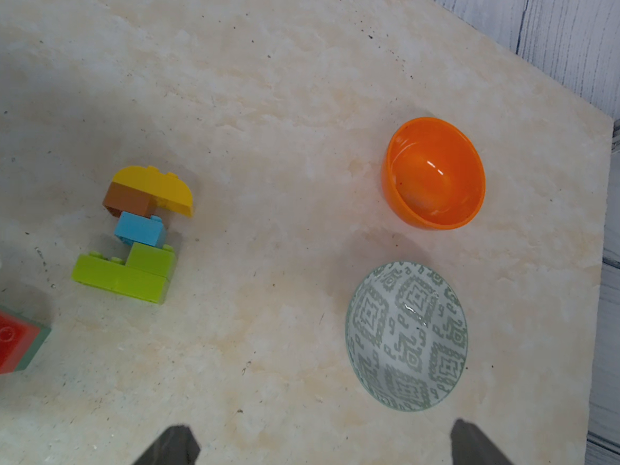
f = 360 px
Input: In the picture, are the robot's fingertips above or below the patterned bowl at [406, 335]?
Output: The robot's fingertips appear below the patterned bowl at [406, 335] in the picture.
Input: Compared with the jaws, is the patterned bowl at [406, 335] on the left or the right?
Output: Easy: right.
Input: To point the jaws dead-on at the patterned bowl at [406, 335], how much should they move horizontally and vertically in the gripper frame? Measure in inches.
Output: Go 3.0 in to the right and 5.9 in down.
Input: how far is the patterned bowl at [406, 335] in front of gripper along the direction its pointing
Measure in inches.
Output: 7.9 in.
